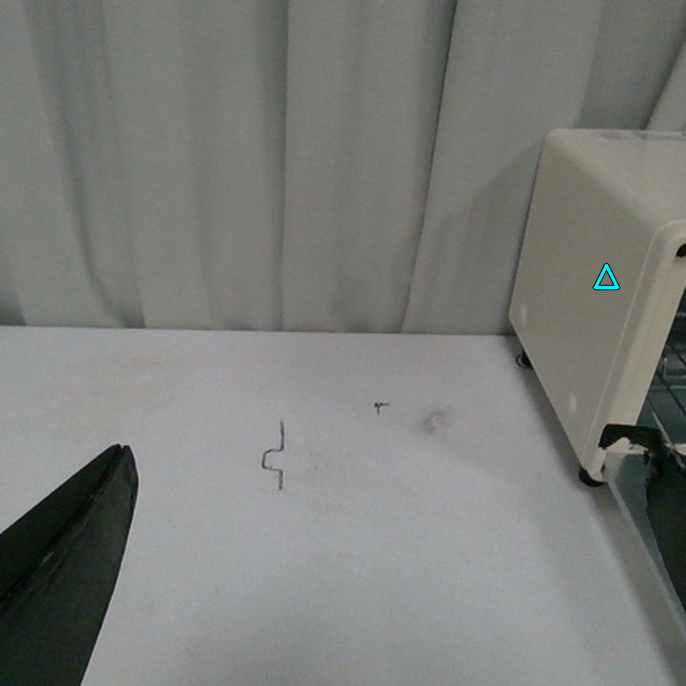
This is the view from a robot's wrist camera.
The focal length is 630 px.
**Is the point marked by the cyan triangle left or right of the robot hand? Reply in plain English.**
My answer: right.

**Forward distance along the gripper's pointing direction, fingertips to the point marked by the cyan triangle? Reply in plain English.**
About 266 mm, forward only.

